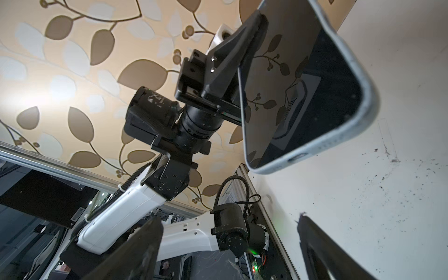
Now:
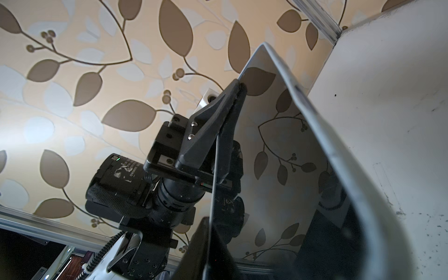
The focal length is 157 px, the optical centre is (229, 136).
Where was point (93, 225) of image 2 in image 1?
[118, 176]
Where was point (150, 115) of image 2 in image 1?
[162, 76]
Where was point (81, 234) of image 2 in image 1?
[109, 182]
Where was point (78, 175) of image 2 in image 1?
[101, 131]
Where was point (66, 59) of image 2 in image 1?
[79, 15]
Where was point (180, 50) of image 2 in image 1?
[189, 5]
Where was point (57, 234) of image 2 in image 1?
[90, 180]
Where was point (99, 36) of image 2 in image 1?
out of view
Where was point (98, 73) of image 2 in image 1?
[110, 31]
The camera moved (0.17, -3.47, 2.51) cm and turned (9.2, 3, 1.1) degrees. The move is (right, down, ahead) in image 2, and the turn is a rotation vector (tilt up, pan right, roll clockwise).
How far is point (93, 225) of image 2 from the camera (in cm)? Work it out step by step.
Same point in image 1: (118, 176)
Lens distortion: small, but non-square pixels can throw off triangulation
Estimated depth ≈ 52.9 cm
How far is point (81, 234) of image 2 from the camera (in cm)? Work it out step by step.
Same point in image 1: (109, 182)
Lens distortion: small, but non-square pixels can throw off triangulation
Estimated depth ≈ 51.6 cm
